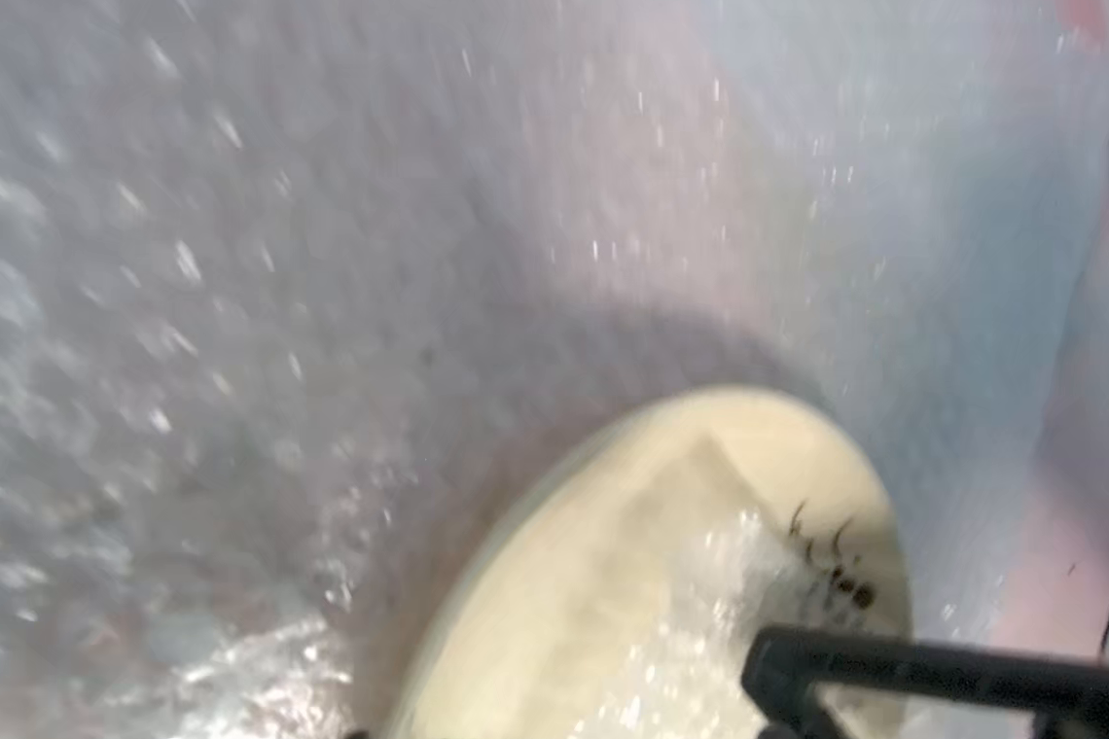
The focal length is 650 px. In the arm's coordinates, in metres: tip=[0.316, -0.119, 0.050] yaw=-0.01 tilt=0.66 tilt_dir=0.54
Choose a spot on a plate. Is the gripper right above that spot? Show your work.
Plate: at (622, 550)
Where the gripper would land: (497, 637)
Offset right in the picture ≈ 0.026 m
Offset up in the picture ≈ 0.010 m
Picture right, in the arm's axes = (cos(yaw), sin(yaw)) = (cos(-0.01), sin(-0.01)) = (1.000, -0.010)
Picture up, in the arm's axes = (-sin(yaw), cos(yaw)) = (0.010, 1.000)
Move = offset right × picture right + offset up × picture up = 0.026 × (1.000, -0.010) + 0.010 × (0.010, 1.000) = (0.026, 0.010) m
Goal = tip + move = (0.316, -0.119) + (0.026, 0.010) = (0.342, -0.109) m
Distance to move = √(0.026² + 0.010²) = 0.028 m
Lined up (within 0.02 m)? 0.028 ≥ 0.02, so no
